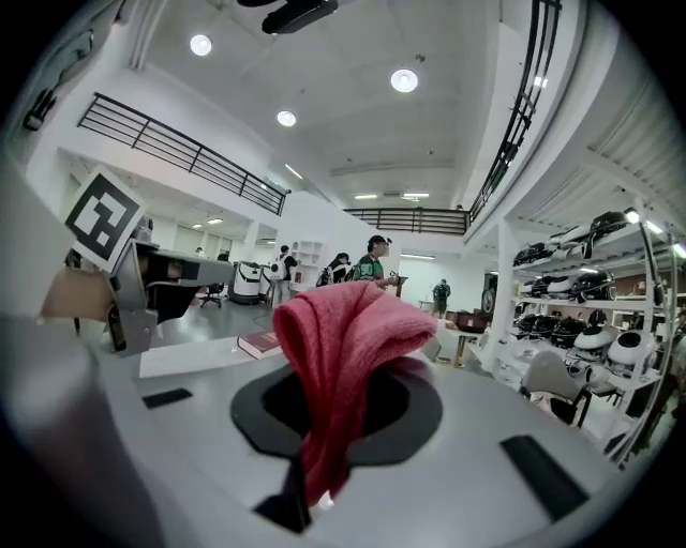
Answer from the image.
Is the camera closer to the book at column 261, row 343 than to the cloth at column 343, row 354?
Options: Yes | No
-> No
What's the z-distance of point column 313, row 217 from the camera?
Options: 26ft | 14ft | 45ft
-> 14ft
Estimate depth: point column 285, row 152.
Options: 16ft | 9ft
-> 16ft
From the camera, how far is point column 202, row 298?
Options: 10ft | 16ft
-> 10ft
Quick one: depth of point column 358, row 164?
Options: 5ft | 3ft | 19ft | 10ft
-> 19ft
